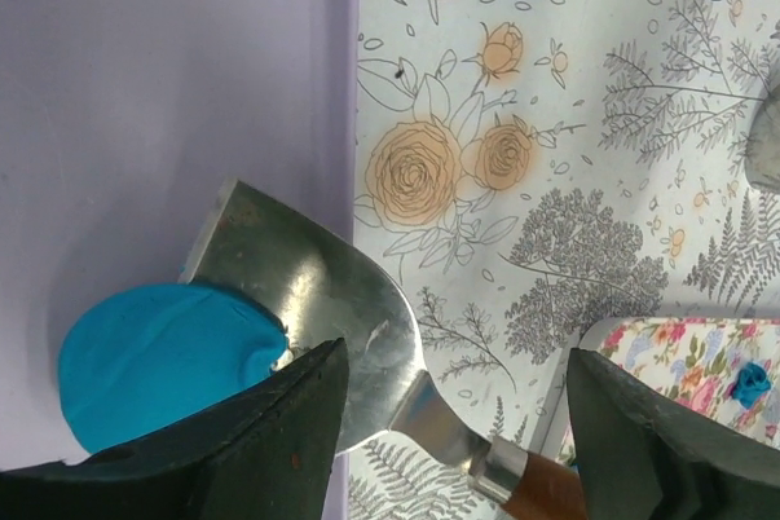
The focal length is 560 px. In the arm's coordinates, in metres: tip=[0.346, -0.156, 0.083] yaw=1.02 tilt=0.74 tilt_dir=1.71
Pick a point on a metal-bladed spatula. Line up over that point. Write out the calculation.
Metal-bladed spatula: at (264, 254)
Going straight down, the gripper lands at: (408, 324)
Offset right in the picture: about -0.035 m
Offset up in the picture: about 0.027 m
Picture right, in the arm's axes = (cos(yaw), sin(yaw)) = (cos(1.02), sin(1.02)) = (0.523, 0.852)
Picture up, in the arm's axes = (-sin(yaw), cos(yaw)) = (-0.852, 0.523)
Move = offset right * picture right + offset up * picture up = -0.035 * (0.523, 0.852) + 0.027 * (-0.852, 0.523) = (-0.041, -0.016) m
Target = tip + move = (0.346, -0.156) + (-0.041, -0.016) = (0.305, -0.172) m
Distance to move = sqrt((-0.041)^2 + (-0.016)^2) = 0.044 m
Lined up to begin with (within 0.02 m)? 0.044 >= 0.02, so no
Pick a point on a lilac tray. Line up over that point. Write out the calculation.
Lilac tray: at (115, 92)
Going straight down, the gripper lands at: (408, 324)
Offset right in the picture: about -0.059 m
Offset up in the picture: about 0.067 m
Picture right, in the arm's axes = (cos(yaw), sin(yaw)) = (cos(1.02), sin(1.02)) = (0.523, 0.852)
Picture up, in the arm's axes = (-sin(yaw), cos(yaw)) = (-0.852, 0.523)
Move = offset right * picture right + offset up * picture up = -0.059 * (0.523, 0.852) + 0.067 * (-0.852, 0.523) = (-0.088, -0.015) m
Target = tip + move = (0.346, -0.156) + (-0.088, -0.015) = (0.258, -0.171) m
Distance to move = sqrt((-0.088)^2 + (-0.015)^2) = 0.089 m
Lined up to begin with (within 0.02 m)? 0.089 >= 0.02, so no
